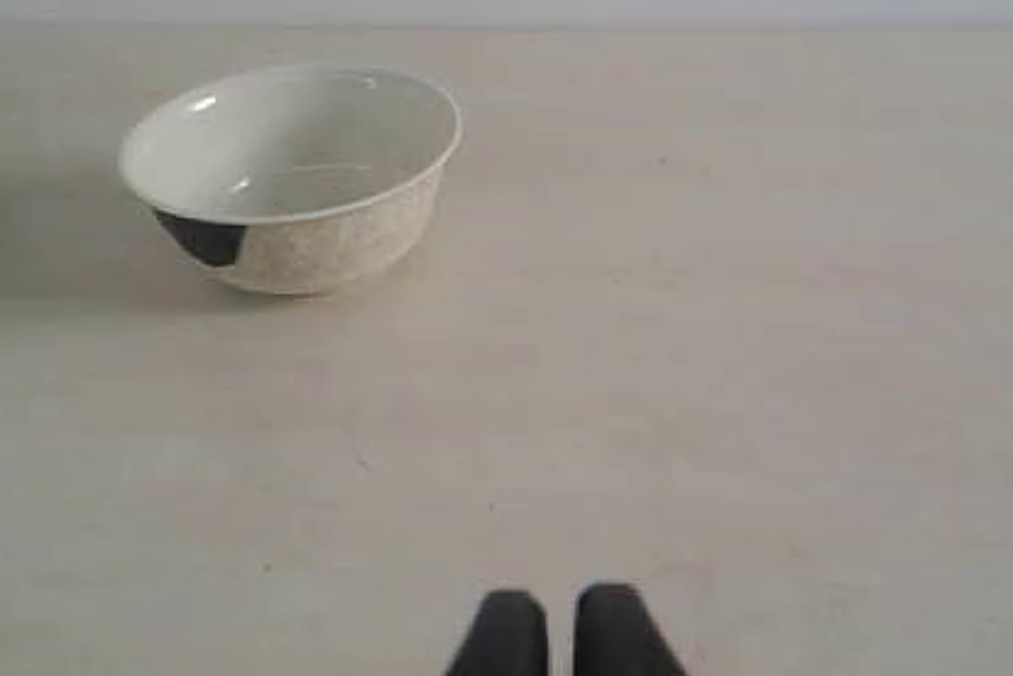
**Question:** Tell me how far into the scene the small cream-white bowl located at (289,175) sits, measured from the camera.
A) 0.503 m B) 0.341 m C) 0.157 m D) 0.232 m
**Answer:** A

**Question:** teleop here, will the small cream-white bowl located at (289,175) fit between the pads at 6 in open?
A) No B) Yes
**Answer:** B

